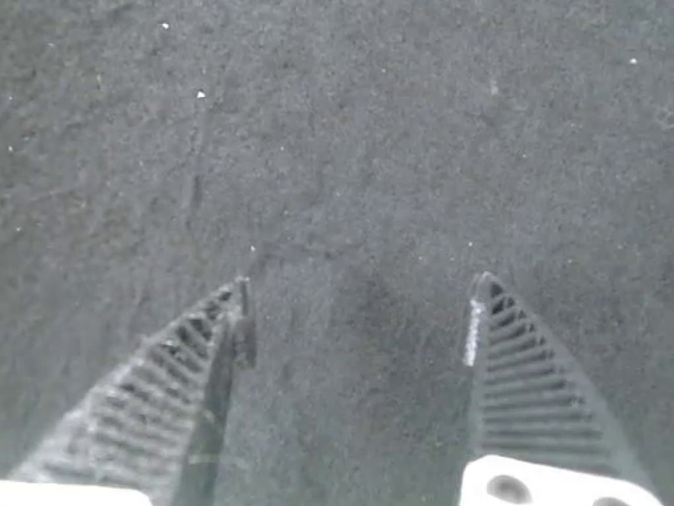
[request] What's the distance to the surface at 190,327 from the camera position in centimetres? Digits only.
[reply] 11.1
[request] What's the distance to the surface at 470,161 from the camera position in centimetres? Digits only.
[reply] 16.9
[request] What's the distance to the surface at 560,128 from the camera position in centimetres? Digits only.
[reply] 17.1
[request] What's the distance to the surface at 335,280 from the camera position in centimetres? Digits only.
[reply] 16.5
